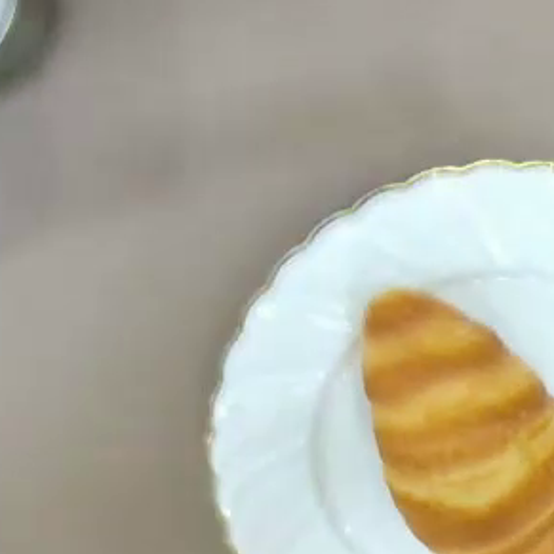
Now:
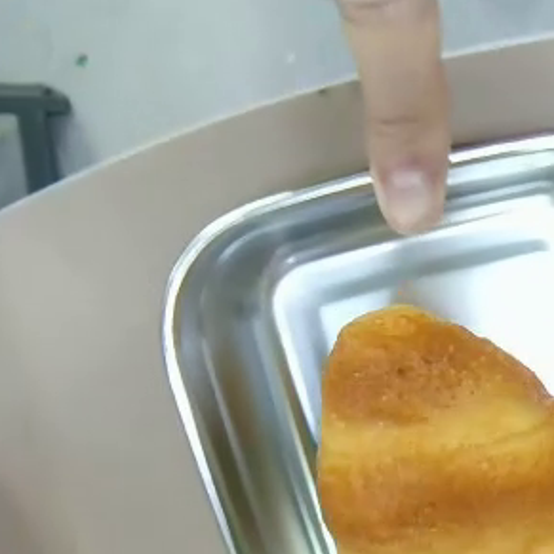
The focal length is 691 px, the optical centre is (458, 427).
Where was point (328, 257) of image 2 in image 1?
out of view
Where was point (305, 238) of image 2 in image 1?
out of view
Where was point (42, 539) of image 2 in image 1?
out of view
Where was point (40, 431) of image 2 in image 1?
out of view
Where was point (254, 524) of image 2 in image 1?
out of view
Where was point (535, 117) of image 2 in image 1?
out of view
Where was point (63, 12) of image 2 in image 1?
out of view
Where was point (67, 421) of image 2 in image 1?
out of view
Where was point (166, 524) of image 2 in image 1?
out of view
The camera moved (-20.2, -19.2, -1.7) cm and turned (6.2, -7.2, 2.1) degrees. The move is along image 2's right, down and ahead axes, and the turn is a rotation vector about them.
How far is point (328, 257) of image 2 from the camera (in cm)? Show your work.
In image 1: out of view, so can't triangulate
Estimated depth ≈ 19.4 cm
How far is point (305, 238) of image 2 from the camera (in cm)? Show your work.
In image 1: out of view, so can't triangulate
Estimated depth ≈ 18.5 cm
